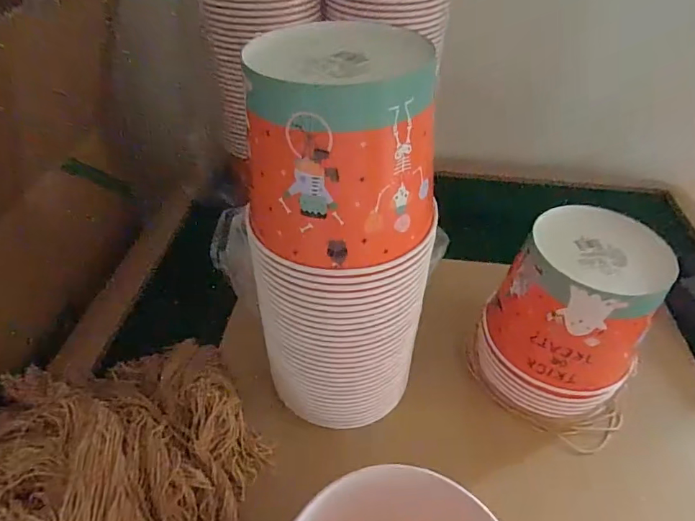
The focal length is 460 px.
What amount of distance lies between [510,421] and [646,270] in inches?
8.79

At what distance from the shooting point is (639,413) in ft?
1.694

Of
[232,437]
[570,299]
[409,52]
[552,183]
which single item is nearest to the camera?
[409,52]

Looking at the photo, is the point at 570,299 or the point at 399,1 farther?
the point at 399,1

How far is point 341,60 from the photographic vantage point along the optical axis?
12.41 inches

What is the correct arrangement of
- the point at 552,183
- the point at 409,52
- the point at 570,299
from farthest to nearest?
1. the point at 552,183
2. the point at 570,299
3. the point at 409,52

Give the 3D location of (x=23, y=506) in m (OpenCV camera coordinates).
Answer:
(-0.251, 0.191, 0.357)

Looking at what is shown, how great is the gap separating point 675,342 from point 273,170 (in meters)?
0.554

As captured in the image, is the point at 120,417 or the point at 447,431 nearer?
the point at 120,417

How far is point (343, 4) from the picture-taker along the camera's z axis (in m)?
0.581

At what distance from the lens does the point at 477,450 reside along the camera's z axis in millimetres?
546

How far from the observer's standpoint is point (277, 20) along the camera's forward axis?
57.9 centimetres

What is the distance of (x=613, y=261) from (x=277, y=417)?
0.427m

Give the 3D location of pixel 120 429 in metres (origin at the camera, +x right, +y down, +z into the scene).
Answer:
(-0.201, 0.150, 0.408)

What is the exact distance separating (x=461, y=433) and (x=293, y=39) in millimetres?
467

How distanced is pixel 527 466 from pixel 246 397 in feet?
1.114

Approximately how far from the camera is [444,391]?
57.5 centimetres

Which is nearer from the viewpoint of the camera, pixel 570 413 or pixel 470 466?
pixel 570 413

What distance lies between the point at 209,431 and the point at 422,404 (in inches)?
10.53

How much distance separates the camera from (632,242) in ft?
1.481

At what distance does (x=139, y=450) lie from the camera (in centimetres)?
40.1

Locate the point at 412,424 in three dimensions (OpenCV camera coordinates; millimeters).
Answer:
(82, 208, 582)

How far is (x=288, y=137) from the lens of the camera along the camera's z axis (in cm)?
28.9
